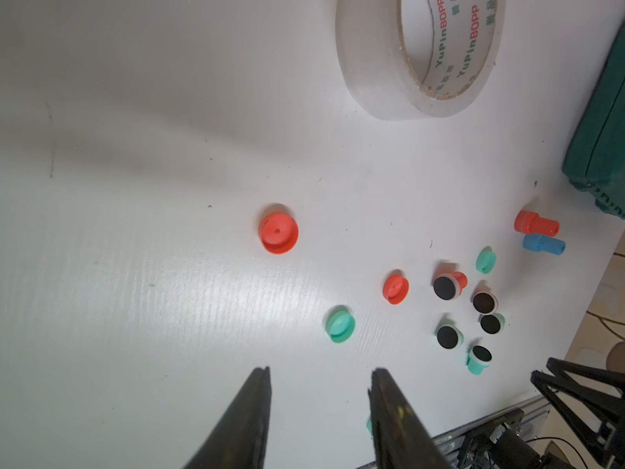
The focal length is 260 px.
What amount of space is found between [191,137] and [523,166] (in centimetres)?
34.1

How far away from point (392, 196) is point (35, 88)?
214mm

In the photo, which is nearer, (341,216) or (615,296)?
(341,216)

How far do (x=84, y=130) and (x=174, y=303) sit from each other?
0.096m

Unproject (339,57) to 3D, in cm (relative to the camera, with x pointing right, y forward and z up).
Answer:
(1.8, 16.6, 10.6)

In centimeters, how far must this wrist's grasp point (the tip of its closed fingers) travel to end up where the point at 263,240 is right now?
10.0

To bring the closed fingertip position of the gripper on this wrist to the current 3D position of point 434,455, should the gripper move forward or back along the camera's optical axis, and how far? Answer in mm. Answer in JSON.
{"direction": "back", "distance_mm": 37}

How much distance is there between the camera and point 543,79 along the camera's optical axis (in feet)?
0.867

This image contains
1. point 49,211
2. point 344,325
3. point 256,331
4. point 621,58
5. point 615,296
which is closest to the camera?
point 49,211

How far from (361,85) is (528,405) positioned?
72.1 cm

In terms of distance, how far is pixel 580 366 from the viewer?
11.43 inches

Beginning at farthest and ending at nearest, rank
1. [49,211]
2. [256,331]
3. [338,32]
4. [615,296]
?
[615,296], [256,331], [338,32], [49,211]

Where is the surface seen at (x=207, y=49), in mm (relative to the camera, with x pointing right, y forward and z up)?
(-54, 137, 90)

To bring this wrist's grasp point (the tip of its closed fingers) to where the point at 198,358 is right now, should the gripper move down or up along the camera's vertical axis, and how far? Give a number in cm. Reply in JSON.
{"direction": "down", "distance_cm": 2.9}

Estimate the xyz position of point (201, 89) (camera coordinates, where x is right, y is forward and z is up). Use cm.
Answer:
(-5.9, 14.1, 7.2)

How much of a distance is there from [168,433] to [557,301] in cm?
60.4

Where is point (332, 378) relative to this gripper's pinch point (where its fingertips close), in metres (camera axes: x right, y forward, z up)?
(0.016, 0.152, -0.077)

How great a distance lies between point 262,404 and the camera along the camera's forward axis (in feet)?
0.273

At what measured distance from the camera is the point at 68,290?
0.461 ft

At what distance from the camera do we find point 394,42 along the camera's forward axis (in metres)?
0.132

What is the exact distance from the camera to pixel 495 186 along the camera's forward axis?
0.278 metres

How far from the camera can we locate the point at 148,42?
127 mm

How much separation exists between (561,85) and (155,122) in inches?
15.68

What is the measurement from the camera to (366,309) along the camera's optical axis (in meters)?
0.242

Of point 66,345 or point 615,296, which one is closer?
point 66,345

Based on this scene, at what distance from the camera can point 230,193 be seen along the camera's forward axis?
6.36 inches
